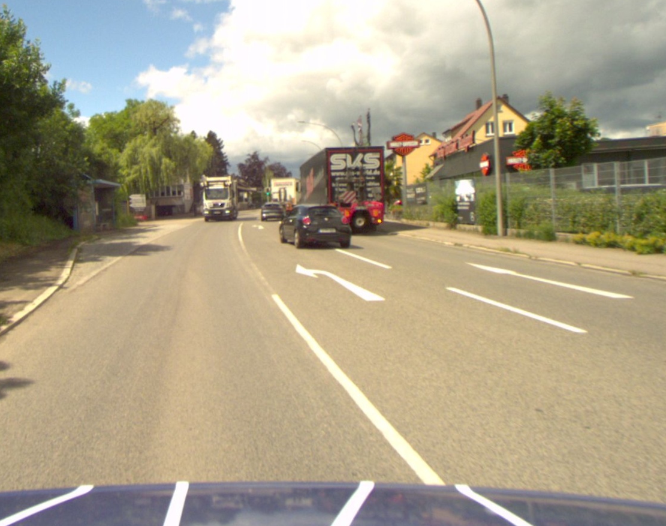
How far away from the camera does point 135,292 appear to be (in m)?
9.84

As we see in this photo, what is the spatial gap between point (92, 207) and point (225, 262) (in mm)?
15533

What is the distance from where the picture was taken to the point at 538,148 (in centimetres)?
2303

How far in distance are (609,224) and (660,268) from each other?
132 inches

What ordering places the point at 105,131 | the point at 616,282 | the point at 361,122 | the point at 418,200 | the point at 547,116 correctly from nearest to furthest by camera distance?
1. the point at 616,282
2. the point at 547,116
3. the point at 418,200
4. the point at 361,122
5. the point at 105,131

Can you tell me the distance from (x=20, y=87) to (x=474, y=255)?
1396cm

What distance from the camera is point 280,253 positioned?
17.1 metres

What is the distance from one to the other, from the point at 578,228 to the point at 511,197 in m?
3.45

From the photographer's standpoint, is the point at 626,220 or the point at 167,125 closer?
the point at 626,220

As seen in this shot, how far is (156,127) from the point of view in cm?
5864

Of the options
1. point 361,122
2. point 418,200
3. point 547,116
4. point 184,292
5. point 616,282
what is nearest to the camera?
point 184,292

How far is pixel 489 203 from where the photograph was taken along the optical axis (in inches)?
863

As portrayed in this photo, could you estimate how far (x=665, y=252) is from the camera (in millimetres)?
14542

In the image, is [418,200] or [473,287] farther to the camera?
[418,200]

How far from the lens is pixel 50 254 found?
54.3 feet

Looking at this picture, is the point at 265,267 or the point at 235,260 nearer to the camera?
the point at 265,267

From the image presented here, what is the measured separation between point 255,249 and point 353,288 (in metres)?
8.44

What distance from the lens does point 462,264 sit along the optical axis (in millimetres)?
14703

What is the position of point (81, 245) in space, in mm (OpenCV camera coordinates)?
(-9797, -579, 19604)

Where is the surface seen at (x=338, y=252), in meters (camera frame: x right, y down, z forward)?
(-0.03, -0.36, 17.64)

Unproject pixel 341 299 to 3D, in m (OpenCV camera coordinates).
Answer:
(0.02, 0.59, 9.50)

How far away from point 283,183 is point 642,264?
45771 mm

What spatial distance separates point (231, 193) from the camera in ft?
148
